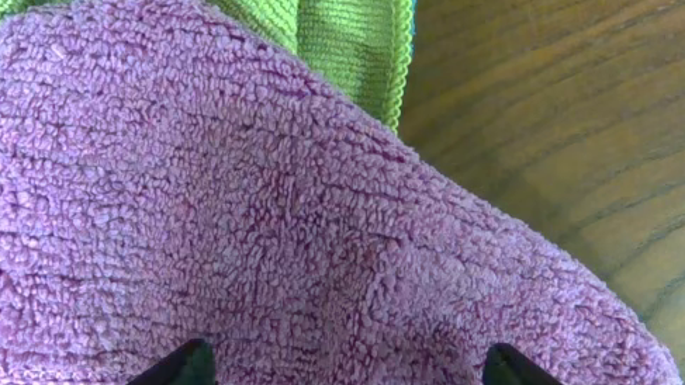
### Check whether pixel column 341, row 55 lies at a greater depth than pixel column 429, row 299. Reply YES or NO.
YES

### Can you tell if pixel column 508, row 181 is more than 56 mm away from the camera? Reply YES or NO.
YES

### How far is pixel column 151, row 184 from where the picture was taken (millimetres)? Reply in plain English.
Roughly 94 mm from the viewpoint.

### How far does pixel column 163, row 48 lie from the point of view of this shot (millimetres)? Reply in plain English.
I'd say 94 mm.

